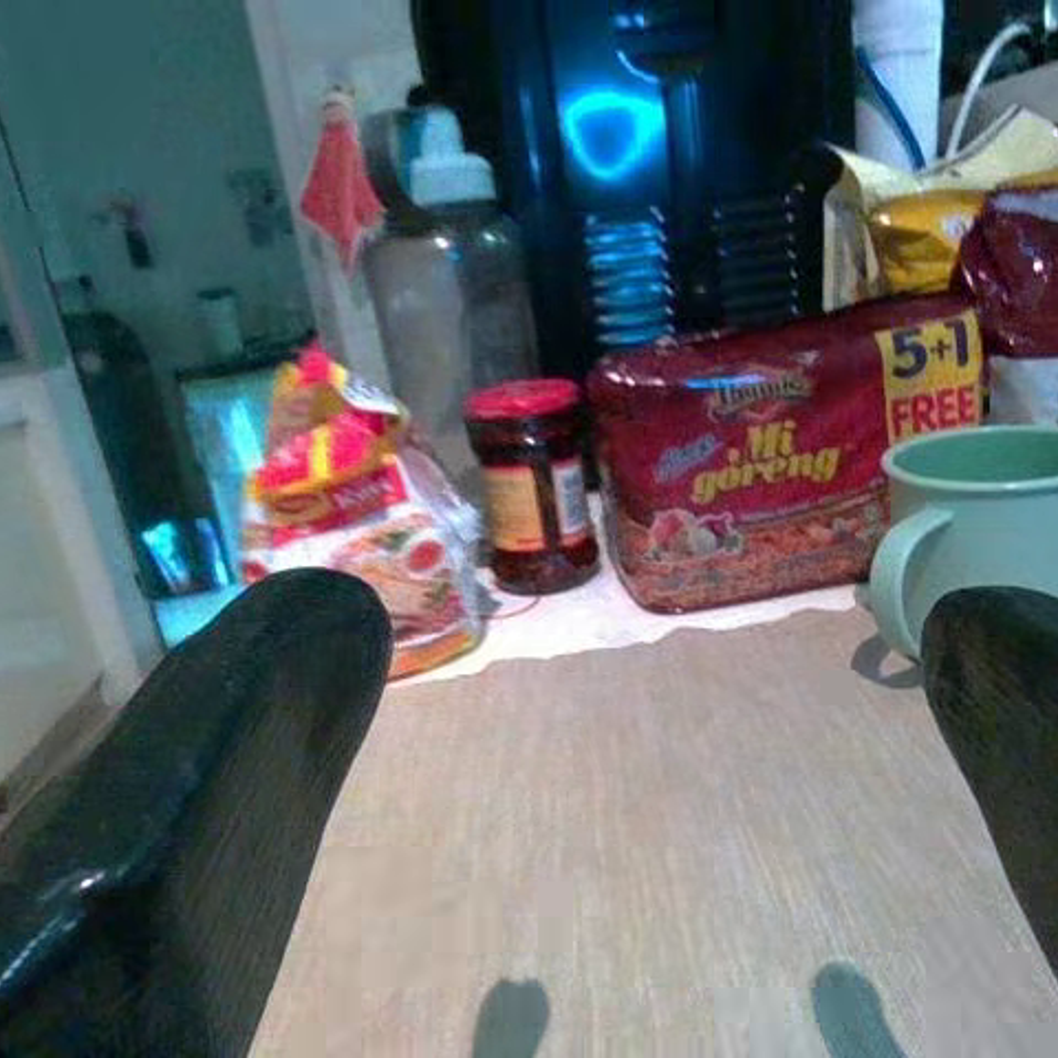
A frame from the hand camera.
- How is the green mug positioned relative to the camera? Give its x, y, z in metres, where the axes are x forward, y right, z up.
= (0.313, 0.145, 0.008)
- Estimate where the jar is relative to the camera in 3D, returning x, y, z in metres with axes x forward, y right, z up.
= (0.467, -0.031, 0.054)
